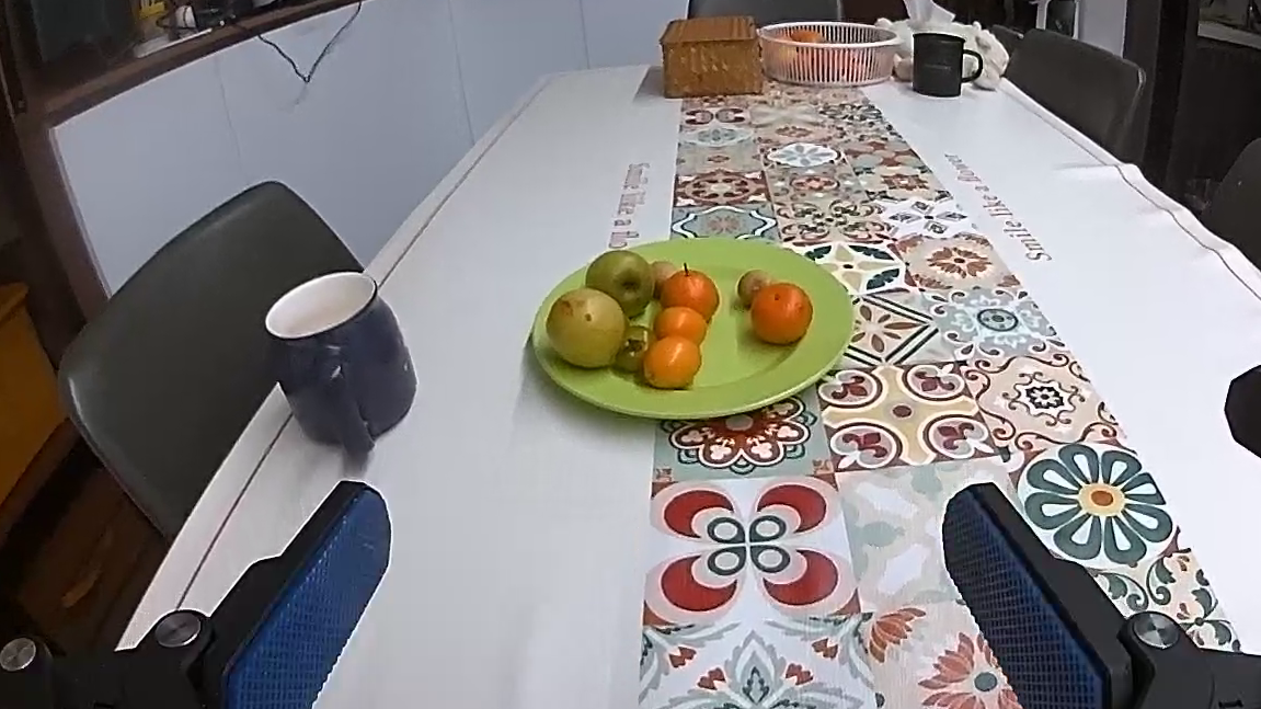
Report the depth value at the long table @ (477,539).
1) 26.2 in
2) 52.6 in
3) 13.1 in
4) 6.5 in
3) 13.1 in
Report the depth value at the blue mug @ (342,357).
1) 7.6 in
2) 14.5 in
2) 14.5 in
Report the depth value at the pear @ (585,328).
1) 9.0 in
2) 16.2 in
2) 16.2 in
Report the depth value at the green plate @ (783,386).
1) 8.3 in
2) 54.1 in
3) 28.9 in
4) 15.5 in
4) 15.5 in
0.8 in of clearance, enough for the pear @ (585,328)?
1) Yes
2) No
2) No
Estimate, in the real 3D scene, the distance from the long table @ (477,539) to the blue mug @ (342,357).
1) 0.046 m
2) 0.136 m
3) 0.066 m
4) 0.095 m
2) 0.136 m
